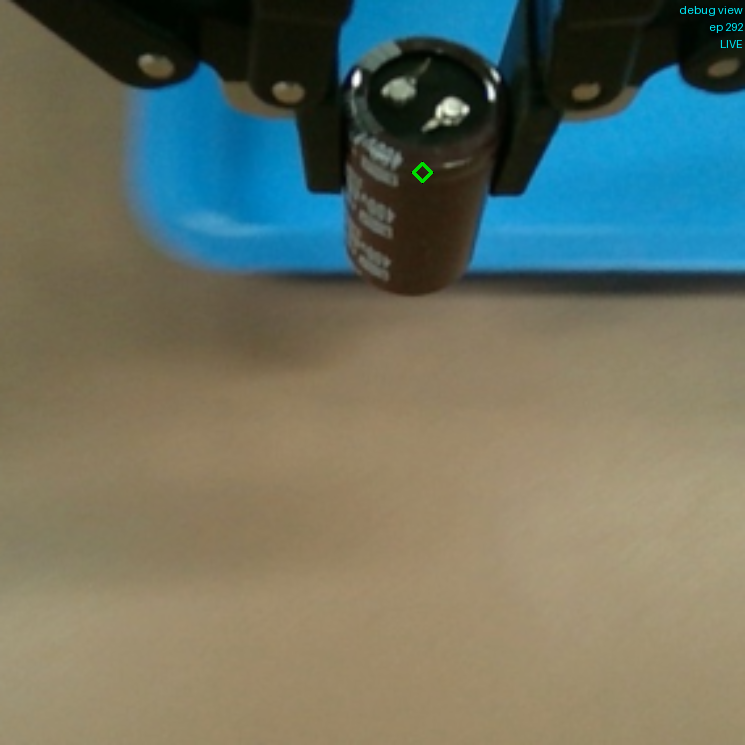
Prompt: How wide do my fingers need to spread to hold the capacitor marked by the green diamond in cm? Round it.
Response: 3cm

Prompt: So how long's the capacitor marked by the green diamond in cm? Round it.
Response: 5cm

